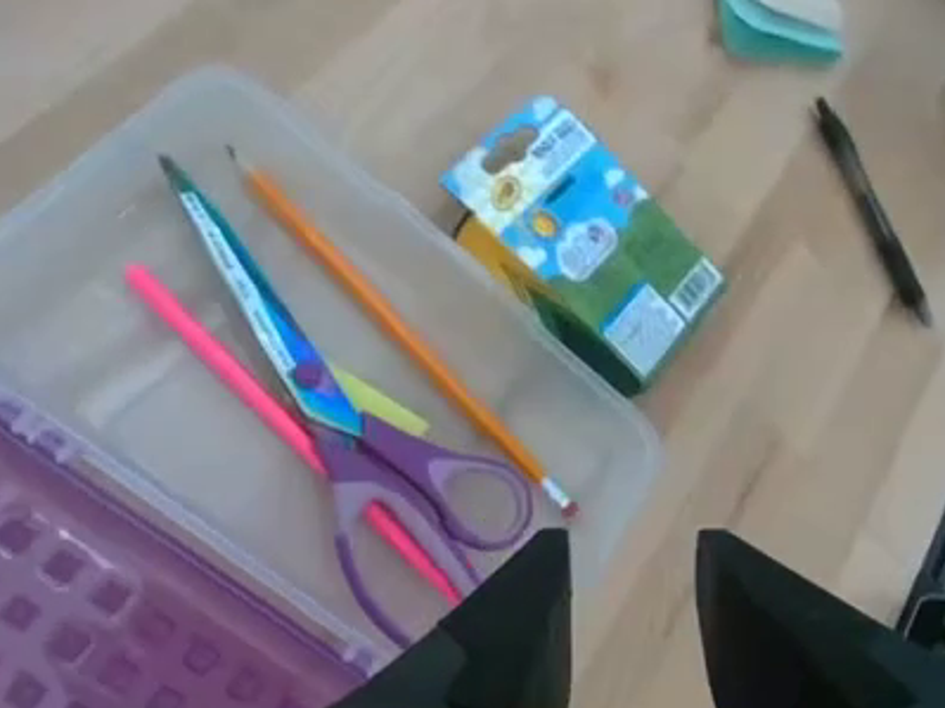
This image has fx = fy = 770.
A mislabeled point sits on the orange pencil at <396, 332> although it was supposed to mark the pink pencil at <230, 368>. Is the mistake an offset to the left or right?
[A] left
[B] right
[B] right
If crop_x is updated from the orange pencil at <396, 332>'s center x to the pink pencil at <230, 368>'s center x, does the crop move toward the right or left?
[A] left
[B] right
[A] left
